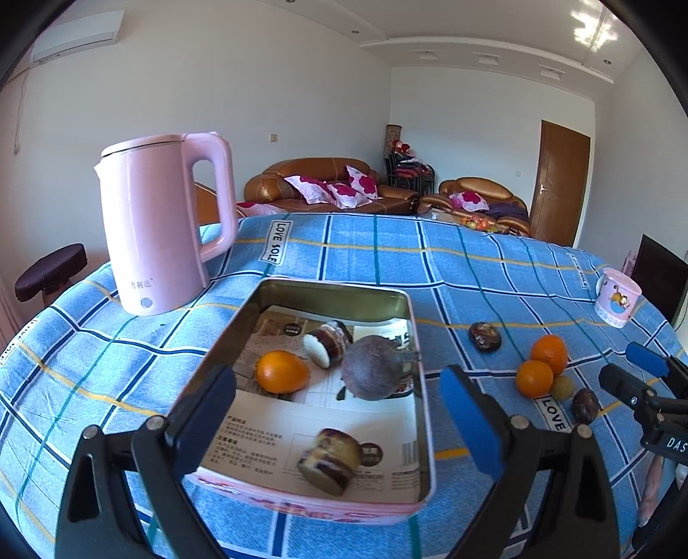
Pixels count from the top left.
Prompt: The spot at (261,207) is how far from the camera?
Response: Around 1.430 m

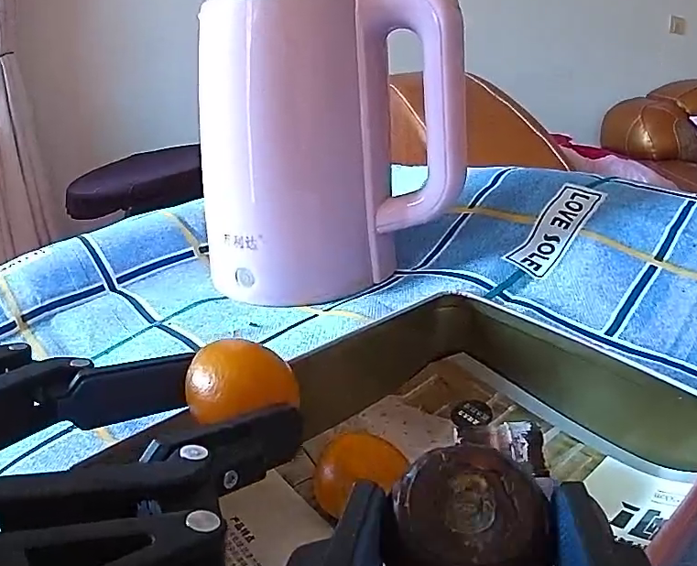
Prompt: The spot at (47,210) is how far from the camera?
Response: Around 1.936 m

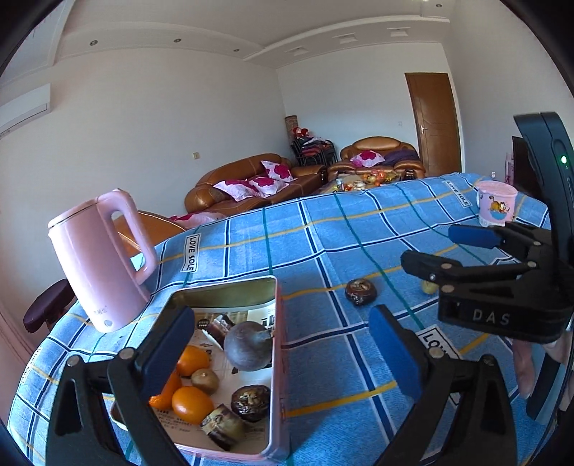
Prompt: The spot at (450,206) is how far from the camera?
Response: Around 0.378 m

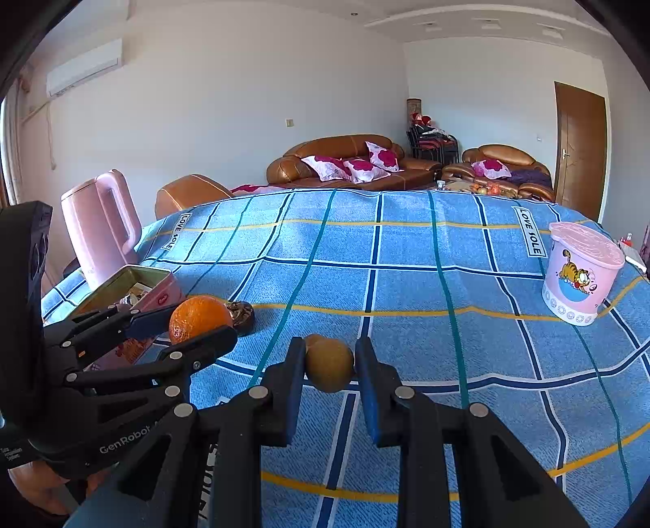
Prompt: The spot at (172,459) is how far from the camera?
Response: Around 0.041 m

